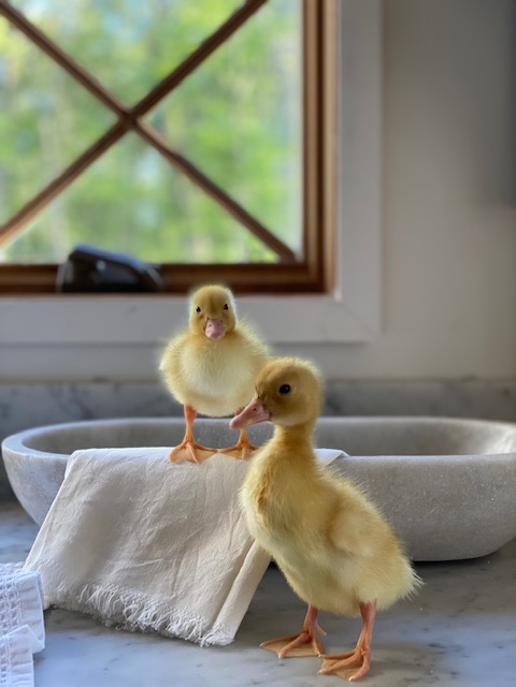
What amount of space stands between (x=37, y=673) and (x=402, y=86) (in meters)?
0.93

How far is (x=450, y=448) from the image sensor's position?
111cm

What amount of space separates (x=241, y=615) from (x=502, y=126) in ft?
2.76

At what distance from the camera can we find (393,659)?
673mm

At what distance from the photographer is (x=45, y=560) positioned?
2.61 ft

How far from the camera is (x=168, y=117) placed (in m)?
1.45

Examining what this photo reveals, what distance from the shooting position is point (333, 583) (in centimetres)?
65

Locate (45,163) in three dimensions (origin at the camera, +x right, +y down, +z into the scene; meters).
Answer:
(-0.35, -0.30, 1.46)

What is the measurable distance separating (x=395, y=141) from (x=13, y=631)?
0.86 m

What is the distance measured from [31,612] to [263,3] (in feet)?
3.46

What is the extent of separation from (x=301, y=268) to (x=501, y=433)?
0.46m

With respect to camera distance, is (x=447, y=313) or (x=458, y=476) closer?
(x=458, y=476)

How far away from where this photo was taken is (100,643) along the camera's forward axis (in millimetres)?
710

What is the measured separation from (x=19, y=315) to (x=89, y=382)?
0.45ft

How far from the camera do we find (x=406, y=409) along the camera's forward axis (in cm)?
125

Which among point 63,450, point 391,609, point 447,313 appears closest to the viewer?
point 391,609

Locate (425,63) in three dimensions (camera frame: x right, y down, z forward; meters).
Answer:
(0.24, -0.40, 1.25)

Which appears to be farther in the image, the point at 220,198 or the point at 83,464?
the point at 220,198

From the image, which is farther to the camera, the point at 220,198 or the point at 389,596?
the point at 220,198

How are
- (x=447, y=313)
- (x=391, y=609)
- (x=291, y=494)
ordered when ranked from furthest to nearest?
(x=447, y=313) > (x=391, y=609) > (x=291, y=494)

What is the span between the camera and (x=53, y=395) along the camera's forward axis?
1.23 metres

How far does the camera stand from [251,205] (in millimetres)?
1460

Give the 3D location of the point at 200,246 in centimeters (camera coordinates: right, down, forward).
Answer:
(-9, -16, 145)
